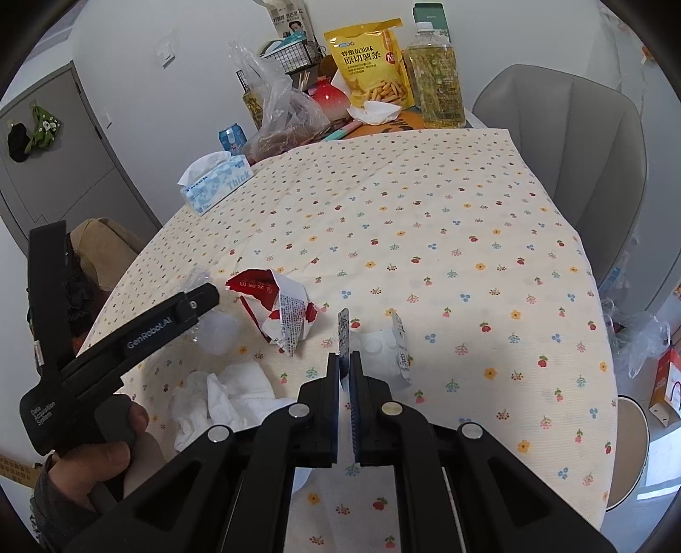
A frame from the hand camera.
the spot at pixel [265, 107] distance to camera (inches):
19.7
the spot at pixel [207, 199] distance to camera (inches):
16.5
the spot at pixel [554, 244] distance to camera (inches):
6.7
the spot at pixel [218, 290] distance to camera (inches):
9.8
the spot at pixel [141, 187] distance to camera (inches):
49.2
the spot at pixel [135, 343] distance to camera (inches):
4.1
